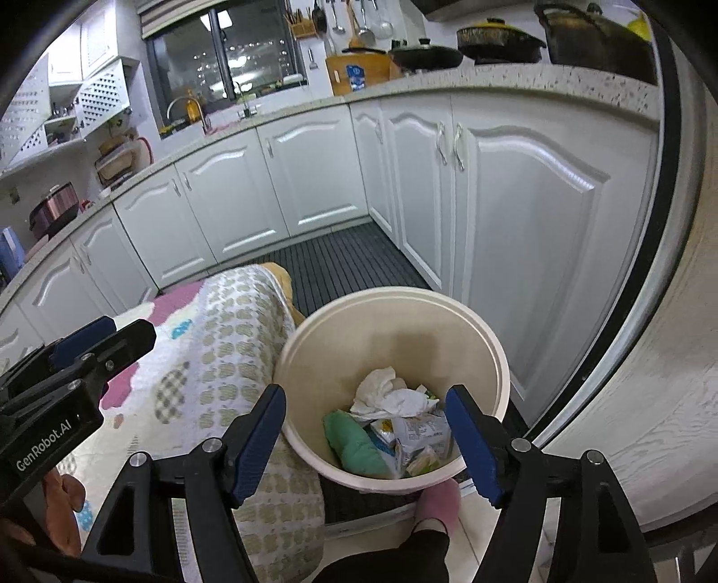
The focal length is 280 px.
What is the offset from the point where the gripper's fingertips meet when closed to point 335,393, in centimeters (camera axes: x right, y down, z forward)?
(-4.3, 8.7, 31.2)

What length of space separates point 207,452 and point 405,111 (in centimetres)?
85.8

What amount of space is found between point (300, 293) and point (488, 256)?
82.7 centimetres

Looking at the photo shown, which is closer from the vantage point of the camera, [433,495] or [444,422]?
[444,422]

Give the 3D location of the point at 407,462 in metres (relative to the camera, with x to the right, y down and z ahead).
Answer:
(0.070, 0.218, 0.376)

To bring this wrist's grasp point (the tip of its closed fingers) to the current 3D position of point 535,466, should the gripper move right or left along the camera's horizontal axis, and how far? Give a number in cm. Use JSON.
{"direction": "right", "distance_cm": 4.8}

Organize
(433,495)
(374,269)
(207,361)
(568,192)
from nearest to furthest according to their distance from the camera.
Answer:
(207,361)
(568,192)
(433,495)
(374,269)

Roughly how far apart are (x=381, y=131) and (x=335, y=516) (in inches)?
47.55

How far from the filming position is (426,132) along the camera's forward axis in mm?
584

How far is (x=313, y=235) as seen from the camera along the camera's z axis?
59.42 inches

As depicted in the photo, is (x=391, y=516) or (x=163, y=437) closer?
(x=163, y=437)

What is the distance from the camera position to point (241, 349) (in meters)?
0.256

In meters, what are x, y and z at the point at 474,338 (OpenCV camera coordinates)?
(0.143, 0.026, 0.330)

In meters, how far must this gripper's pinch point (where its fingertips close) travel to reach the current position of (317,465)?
0.142

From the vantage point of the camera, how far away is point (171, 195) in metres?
1.084

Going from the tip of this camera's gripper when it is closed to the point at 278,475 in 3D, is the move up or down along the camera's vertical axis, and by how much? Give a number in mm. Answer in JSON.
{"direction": "down", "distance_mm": 96}

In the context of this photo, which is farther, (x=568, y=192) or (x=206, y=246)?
(x=206, y=246)

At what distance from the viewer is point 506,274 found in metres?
0.510

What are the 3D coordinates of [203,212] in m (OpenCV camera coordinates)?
(-0.835, -0.562, 1.218)

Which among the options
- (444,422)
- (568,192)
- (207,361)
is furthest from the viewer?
(444,422)

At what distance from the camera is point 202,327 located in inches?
11.59

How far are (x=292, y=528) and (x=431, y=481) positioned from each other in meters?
0.127

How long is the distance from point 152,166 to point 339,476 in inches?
61.11

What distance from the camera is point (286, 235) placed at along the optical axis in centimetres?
146.3

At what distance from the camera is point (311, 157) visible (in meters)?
1.210

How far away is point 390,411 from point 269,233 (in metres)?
1.303

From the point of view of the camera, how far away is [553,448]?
1.224 ft
